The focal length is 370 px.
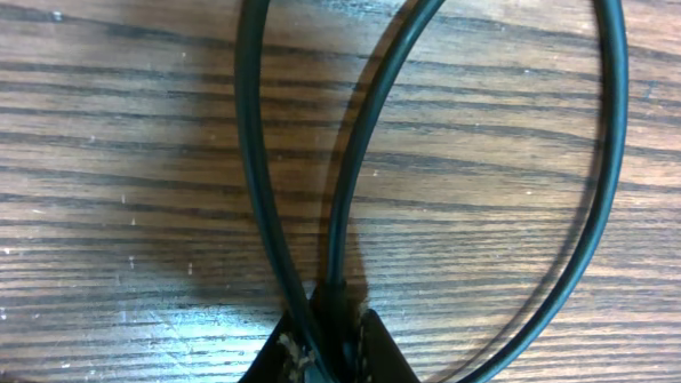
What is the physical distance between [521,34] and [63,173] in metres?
0.101

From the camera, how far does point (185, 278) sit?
0.088 metres

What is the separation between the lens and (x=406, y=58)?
7.9 cm

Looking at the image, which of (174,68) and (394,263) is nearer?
(174,68)

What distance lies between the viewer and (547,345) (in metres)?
0.114

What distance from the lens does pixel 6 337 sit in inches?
3.36

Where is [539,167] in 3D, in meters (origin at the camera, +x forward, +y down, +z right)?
(0.092, -0.006, 0.050)

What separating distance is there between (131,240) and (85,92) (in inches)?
1.27

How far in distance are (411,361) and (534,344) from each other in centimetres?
3.9

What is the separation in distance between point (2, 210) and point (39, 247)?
0.033 feet

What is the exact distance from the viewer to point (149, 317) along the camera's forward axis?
0.294 feet

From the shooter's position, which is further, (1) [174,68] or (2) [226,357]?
(2) [226,357]

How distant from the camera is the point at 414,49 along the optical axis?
7.8 cm

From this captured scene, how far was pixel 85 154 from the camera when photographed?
0.246ft

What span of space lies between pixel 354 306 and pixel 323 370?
1.8 centimetres

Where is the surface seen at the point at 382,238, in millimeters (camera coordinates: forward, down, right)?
(92, 12, 10)

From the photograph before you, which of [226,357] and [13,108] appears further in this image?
[226,357]

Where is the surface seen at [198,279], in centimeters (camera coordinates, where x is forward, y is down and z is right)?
(8.8, 2.1, -3.4)

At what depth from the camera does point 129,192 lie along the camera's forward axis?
0.079 metres

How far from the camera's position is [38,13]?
0.216 ft

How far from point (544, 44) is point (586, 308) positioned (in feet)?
0.261
